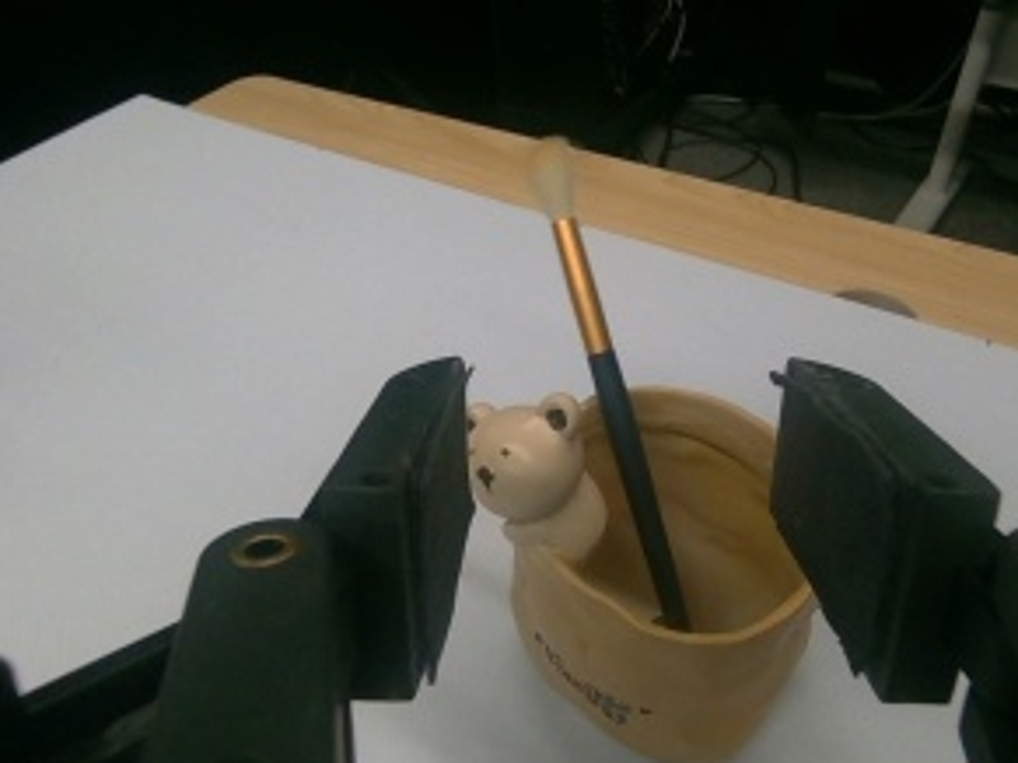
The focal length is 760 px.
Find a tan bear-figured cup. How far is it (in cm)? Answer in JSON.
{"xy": [676, 691], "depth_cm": 16.9}
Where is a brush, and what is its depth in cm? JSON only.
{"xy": [606, 383], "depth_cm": 19.7}
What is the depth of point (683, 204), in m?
0.446
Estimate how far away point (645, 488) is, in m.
0.200
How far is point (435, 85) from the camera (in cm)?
147.2
